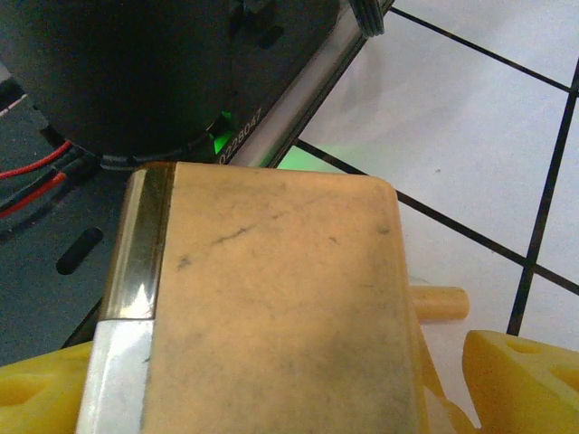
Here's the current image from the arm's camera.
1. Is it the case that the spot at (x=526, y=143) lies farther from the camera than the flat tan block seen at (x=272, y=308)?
yes
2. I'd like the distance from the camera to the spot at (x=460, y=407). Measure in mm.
107 mm
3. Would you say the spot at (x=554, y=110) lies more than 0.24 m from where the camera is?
no
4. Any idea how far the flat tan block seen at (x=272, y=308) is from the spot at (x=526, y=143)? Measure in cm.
14.5 cm
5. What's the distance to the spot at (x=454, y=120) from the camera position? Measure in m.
0.154 m
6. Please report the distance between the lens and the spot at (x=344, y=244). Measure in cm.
7.4 cm
